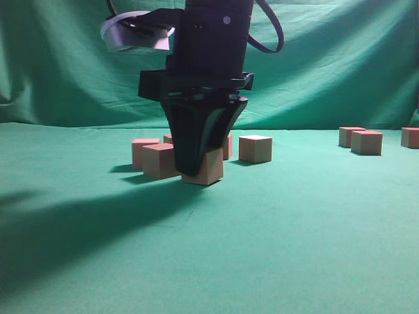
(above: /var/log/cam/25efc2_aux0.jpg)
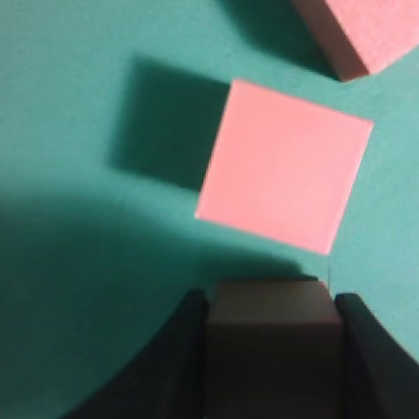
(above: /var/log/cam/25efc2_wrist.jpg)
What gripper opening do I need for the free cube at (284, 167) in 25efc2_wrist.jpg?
I'd say 0.030 meters.
